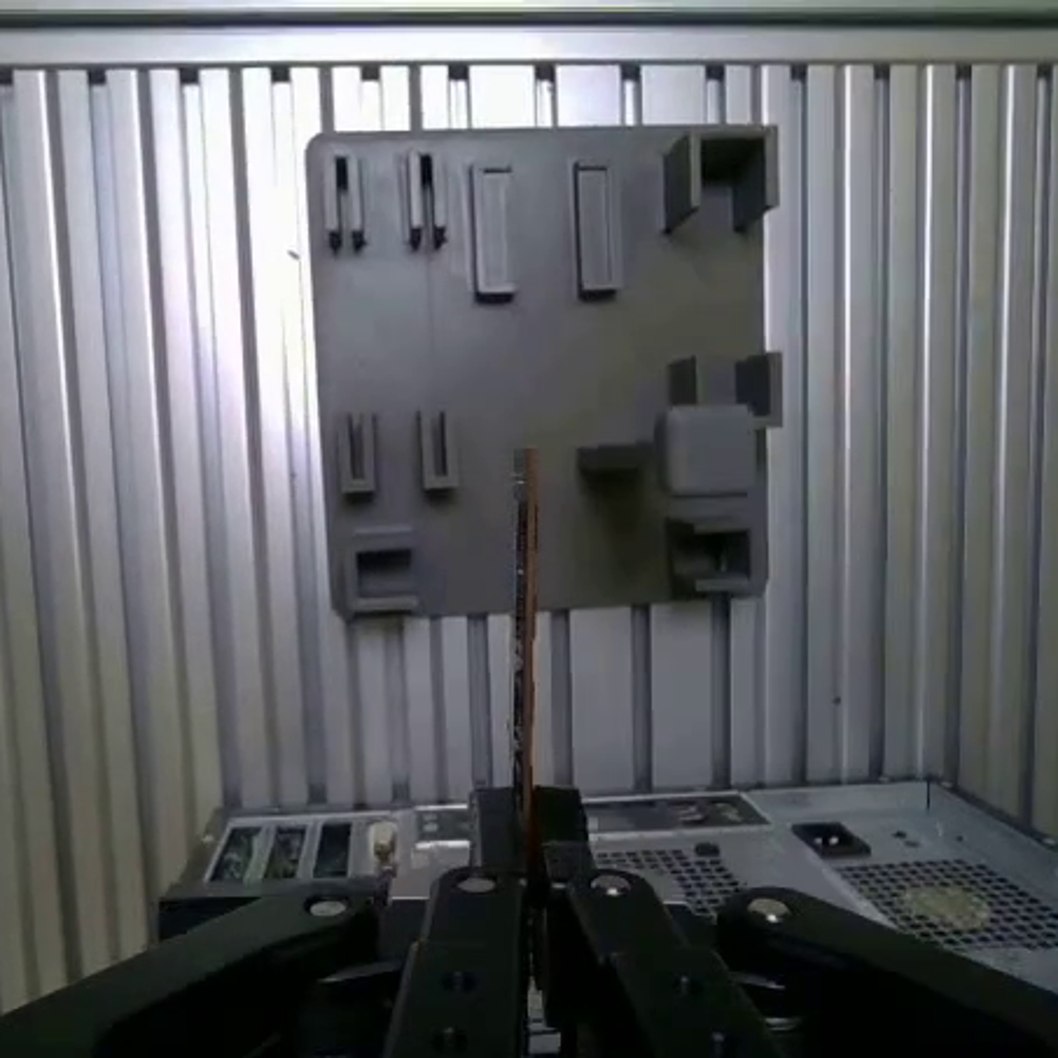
In reality, the grey holder tray located at (538, 290) is 0.199 m wide.
The depth at the grey holder tray located at (538, 290) is 0.415 m.
